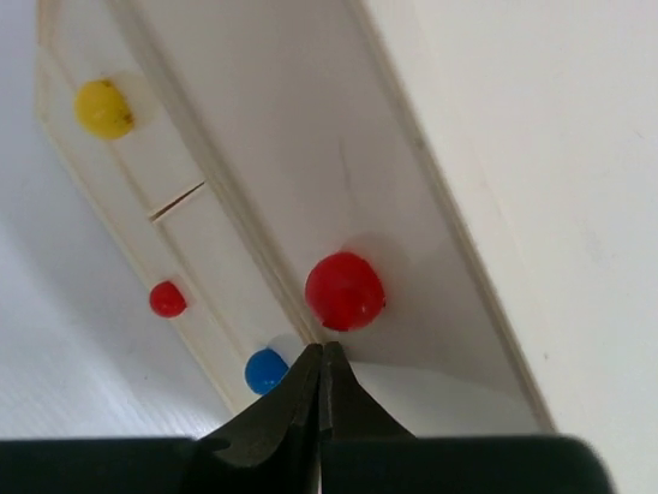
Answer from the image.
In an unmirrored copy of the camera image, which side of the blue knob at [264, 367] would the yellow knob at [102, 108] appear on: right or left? Left.
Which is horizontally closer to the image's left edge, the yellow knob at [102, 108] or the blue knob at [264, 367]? The yellow knob.
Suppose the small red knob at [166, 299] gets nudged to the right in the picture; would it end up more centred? Yes.
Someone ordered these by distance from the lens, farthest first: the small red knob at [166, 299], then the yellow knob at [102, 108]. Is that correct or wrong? Correct.
